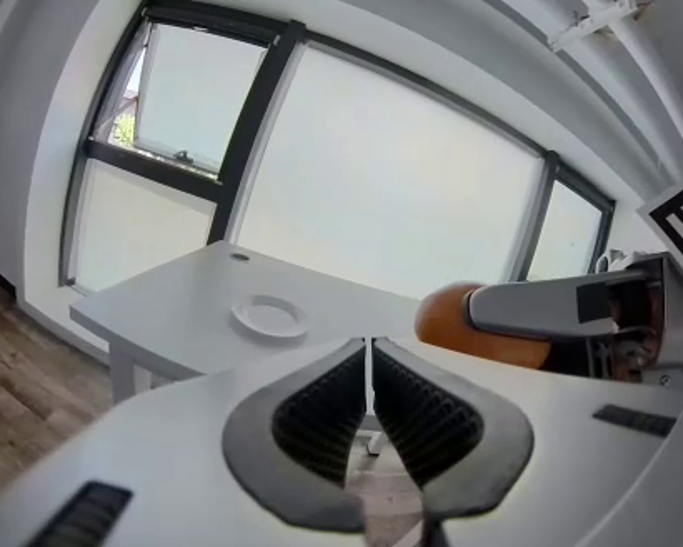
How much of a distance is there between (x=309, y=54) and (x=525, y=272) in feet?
5.770

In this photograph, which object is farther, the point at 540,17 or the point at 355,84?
the point at 355,84

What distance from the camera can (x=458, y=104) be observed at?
40.42 inches

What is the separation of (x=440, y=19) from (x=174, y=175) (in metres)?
1.380

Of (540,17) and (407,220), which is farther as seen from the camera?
(407,220)

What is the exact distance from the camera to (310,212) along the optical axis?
118.7 centimetres

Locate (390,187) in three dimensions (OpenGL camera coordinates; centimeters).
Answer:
(24.5, 42.6, -118.4)

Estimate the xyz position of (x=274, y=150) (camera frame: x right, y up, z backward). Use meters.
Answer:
(-0.333, 0.566, -1.081)

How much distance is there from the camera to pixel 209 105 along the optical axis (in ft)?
3.552

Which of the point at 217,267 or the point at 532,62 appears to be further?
the point at 532,62

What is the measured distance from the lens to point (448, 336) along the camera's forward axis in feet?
0.512

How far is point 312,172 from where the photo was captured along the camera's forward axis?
44.41 inches

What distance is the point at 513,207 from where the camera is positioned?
128.9 cm

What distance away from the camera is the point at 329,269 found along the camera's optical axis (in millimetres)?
1282

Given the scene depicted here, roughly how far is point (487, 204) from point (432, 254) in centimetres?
45.0

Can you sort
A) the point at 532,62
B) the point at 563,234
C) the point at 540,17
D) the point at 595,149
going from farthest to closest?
1. the point at 563,234
2. the point at 595,149
3. the point at 532,62
4. the point at 540,17

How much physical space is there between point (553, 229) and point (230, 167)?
1963mm

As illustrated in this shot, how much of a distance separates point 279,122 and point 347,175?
0.424 meters

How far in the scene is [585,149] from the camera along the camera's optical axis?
90.9cm

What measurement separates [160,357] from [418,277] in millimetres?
1239

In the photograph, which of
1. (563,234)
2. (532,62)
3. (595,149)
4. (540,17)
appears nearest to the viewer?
(540,17)

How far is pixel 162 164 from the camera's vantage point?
985mm

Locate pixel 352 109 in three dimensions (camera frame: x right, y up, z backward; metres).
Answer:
(0.039, 0.792, -1.047)
